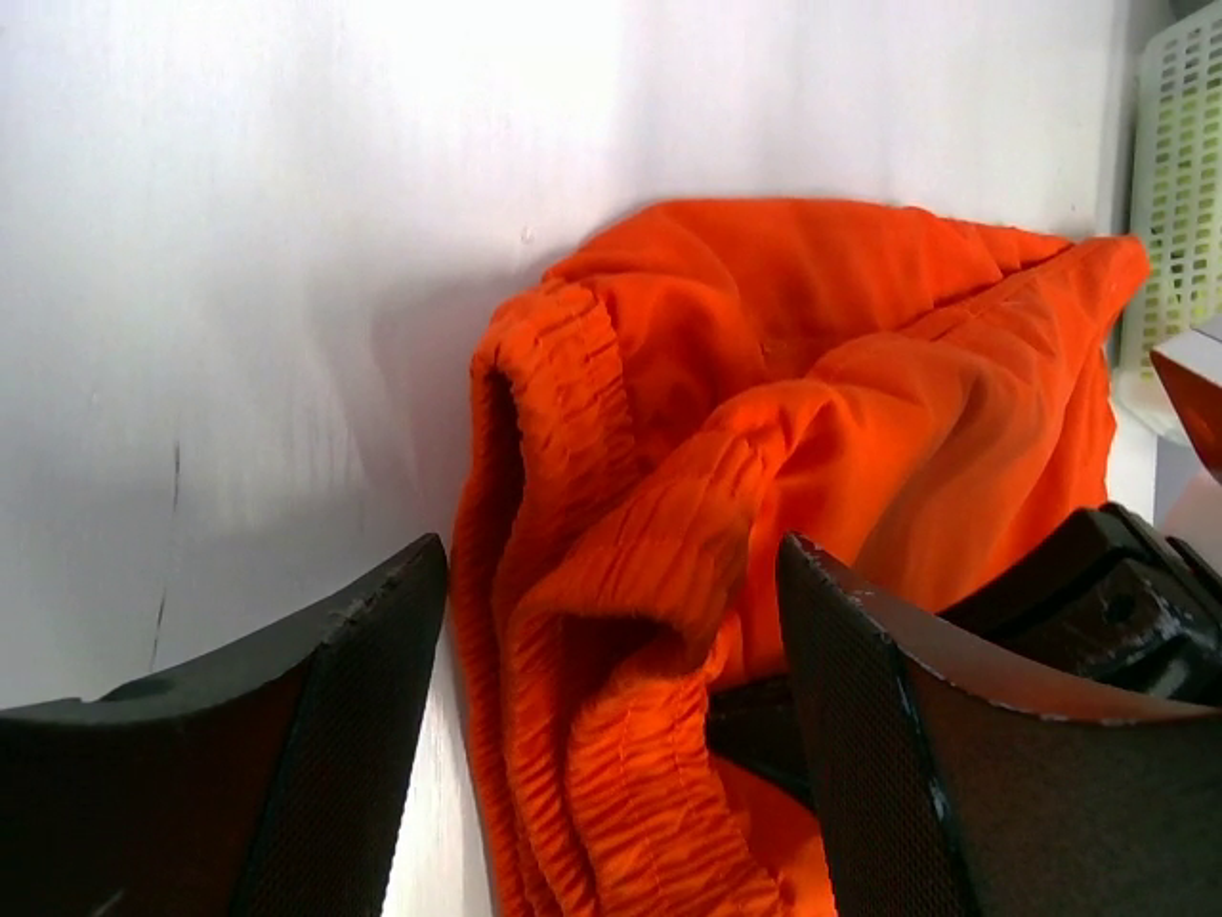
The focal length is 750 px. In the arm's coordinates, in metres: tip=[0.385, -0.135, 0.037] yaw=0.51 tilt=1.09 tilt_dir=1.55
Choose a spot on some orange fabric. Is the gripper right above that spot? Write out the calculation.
Orange fabric: pixel (875, 381)
Where the gripper would land: (603, 547)
Error right in the image ≈ 0.096 m
Error up in the image ≈ 0.038 m
Image right, in the arm's axes = (cos(yaw), sin(yaw)) = (cos(0.51), sin(0.51)) = (0.873, 0.488)
Image up, in the arm's axes = (-sin(yaw), cos(yaw)) = (-0.488, 0.873)
Move = error right × image right + error up × image up = 0.096 × (0.873, 0.488) + 0.038 × (-0.488, 0.873) = (0.065, 0.080) m
Target = tip + move = (0.385, -0.135) + (0.065, 0.080) = (0.450, -0.055) m
Length of the move = √(0.065² + 0.080²) = 0.103 m
Lined up (within 0.02 m)? 0.103 ≥ 0.02, so no
